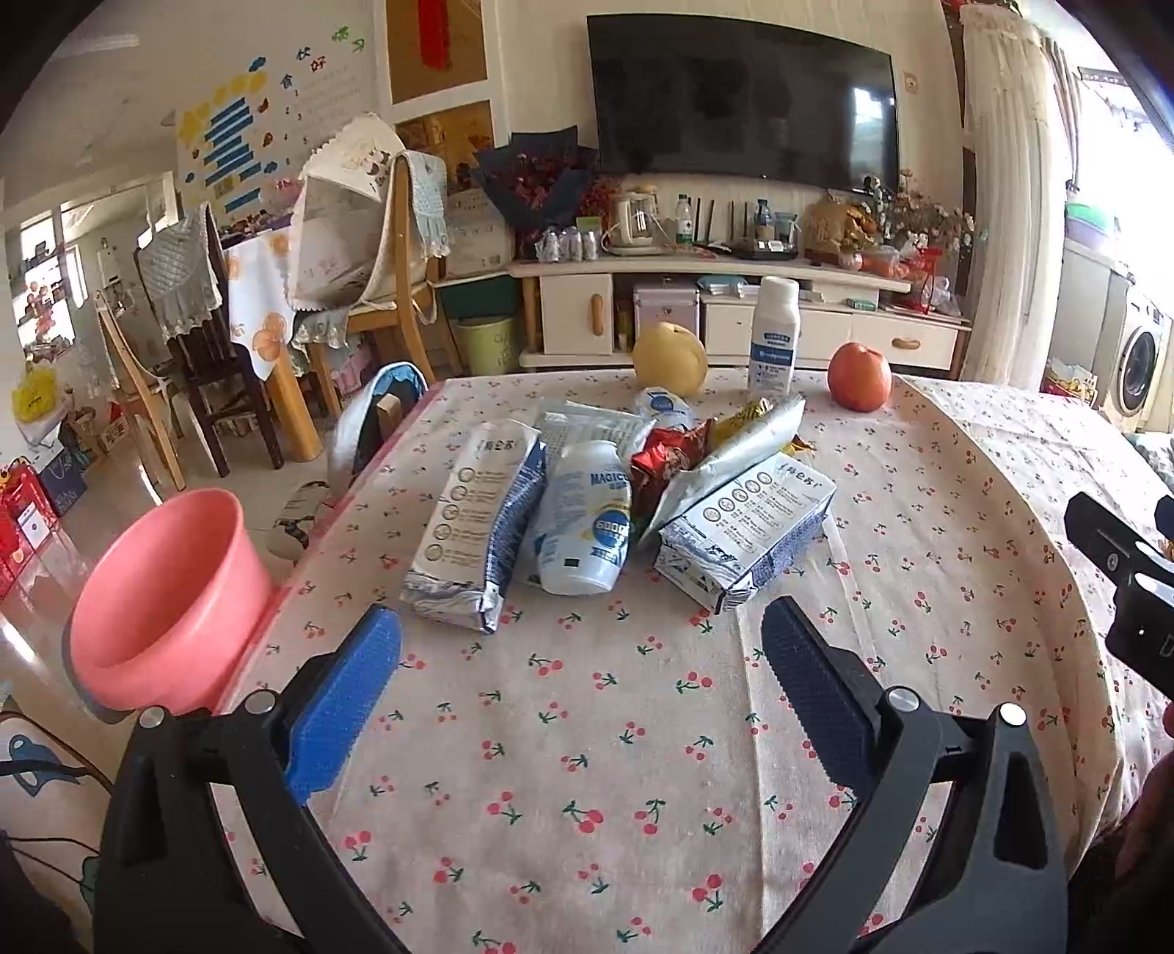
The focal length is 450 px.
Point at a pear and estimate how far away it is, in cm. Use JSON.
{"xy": [670, 357], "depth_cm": 43.8}
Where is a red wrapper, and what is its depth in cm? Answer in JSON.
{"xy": [665, 459], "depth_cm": 27.0}
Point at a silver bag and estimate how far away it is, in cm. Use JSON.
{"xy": [742, 448], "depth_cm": 24.3}
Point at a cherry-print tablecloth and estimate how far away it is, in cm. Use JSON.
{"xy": [588, 734], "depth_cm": 19.1}
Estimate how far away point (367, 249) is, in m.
1.187
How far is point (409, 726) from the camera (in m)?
0.196
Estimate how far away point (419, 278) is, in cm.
147.3
